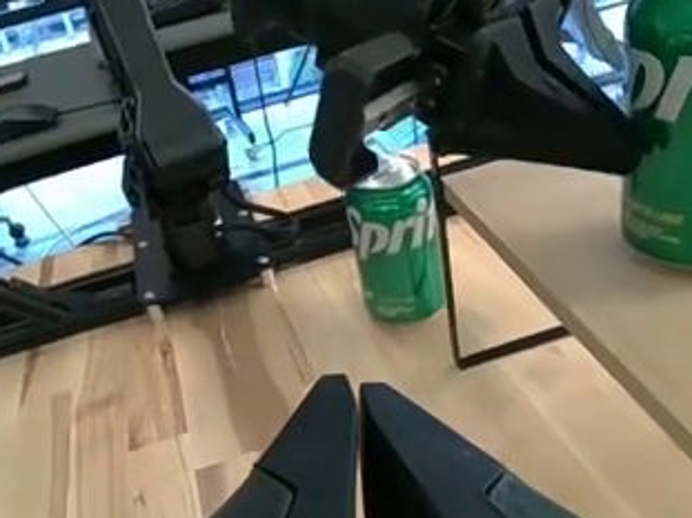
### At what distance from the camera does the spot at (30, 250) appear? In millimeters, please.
2873

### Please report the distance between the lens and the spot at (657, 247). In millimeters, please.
319

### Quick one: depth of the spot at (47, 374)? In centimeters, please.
59.7

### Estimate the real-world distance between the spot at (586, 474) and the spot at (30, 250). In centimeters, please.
284.5

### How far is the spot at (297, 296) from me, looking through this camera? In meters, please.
0.637

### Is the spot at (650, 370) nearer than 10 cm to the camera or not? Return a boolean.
False

